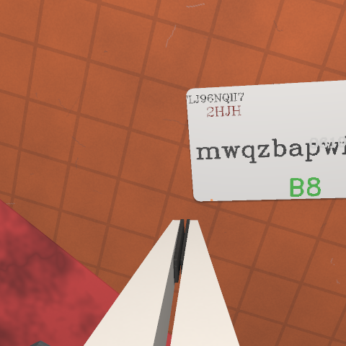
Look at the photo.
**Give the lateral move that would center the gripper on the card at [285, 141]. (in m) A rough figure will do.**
Right 0.04 meters.

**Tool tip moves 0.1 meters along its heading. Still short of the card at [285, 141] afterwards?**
No.

